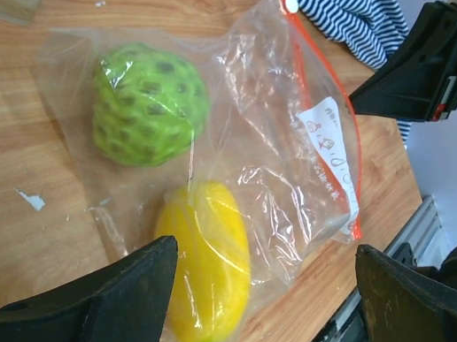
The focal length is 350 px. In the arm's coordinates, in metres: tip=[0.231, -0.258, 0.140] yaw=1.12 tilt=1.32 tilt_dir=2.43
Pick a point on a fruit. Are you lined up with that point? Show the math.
Fruit: at (151, 102)
Where the gripper would land if it went straight down: (129, 275)
Gap right in the image ≈ -0.036 m (measured parallel to the ground, though from here the point appears right of the landing spot)
Gap up in the image ≈ 0.085 m
Image right, in the arm's axes = (cos(yaw), sin(yaw)) = (cos(1.12), sin(1.12)) = (0.436, 0.900)
Image up, in the arm's axes = (-sin(yaw), cos(yaw)) = (-0.900, 0.436)
Move = gap right × image right + gap up × image up = -0.036 × (0.436, 0.900) + 0.085 × (-0.900, 0.436) = (-0.092, 0.005) m
Goal = tip + move = (0.231, -0.258) + (-0.092, 0.005) = (0.139, -0.253) m
Length of the move = √((-0.092)² + 0.005²) = 0.092 m
Lined up (within 0.02 m)? 0.092 ≥ 0.02, so no
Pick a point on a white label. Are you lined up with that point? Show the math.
White label: at (321, 119)
Where the gripper would land if it went straight down: (129, 275)
Gap right in the image ≈ 0.100 m
Gap up in the image ≈ 0.133 m
Image right, in the arm's axes = (cos(yaw), sin(yaw)) = (cos(1.12), sin(1.12)) = (0.436, 0.900)
Image up, in the arm's axes = (-sin(yaw), cos(yaw)) = (-0.900, 0.436)
Move = gap right × image right + gap up × image up = 0.100 × (0.436, 0.900) + 0.133 × (-0.900, 0.436) = (-0.076, 0.148) m
Goal = tip + move = (0.231, -0.258) + (-0.076, 0.148) = (0.155, -0.110) m
Length of the move = √((-0.076)² + 0.148²) = 0.166 m
Lined up (within 0.02 m)? 0.166 ≥ 0.02, so no
